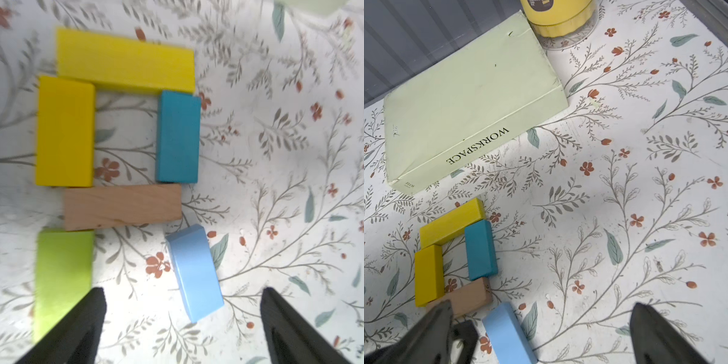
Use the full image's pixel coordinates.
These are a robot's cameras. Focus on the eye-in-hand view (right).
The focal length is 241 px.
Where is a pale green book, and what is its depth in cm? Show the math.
Position in the image: (472, 96)
Edge pixels: (385, 150), (547, 57)
Span in pixels = √((547 - 385)² + (150 - 57)²) = 187 px
True span ≈ 27.2 cm
Depth = focal length · true span / span in pixels = 241 · 27.2 / 187 = 35.1 cm
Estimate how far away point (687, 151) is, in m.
0.263
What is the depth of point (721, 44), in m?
0.299
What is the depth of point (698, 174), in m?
0.251
